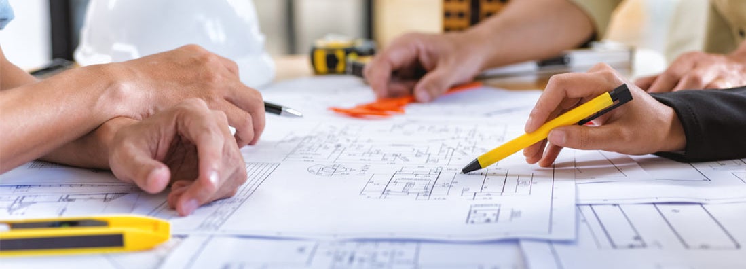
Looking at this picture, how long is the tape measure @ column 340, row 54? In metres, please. 0.087 metres
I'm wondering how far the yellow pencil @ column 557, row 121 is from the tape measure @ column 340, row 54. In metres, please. 0.691 metres
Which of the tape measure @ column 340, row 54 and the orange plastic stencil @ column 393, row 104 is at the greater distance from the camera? the tape measure
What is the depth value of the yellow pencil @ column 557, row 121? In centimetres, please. 76.2 centimetres
